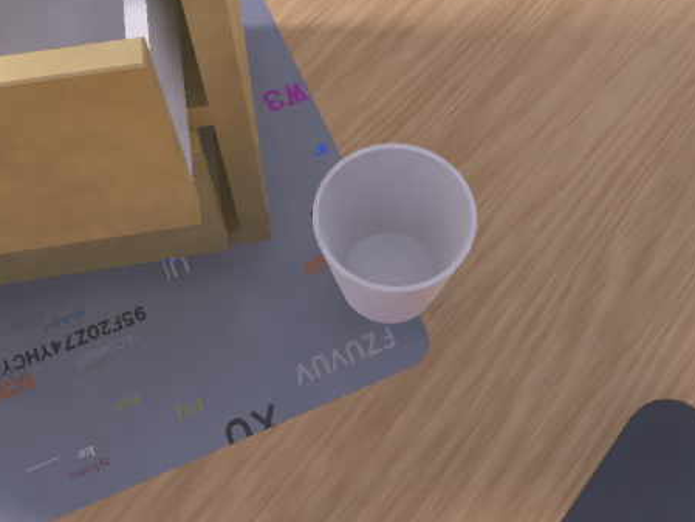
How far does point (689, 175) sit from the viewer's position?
59.2 cm

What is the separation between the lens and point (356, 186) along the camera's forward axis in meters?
0.523

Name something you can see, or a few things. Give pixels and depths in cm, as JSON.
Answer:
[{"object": "cup", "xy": [393, 228], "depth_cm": 56.9}]

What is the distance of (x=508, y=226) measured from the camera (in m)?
0.579

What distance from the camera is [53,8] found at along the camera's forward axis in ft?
1.467

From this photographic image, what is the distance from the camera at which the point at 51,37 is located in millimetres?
440

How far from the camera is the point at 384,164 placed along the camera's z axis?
0.514m

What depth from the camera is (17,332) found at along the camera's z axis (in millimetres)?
554
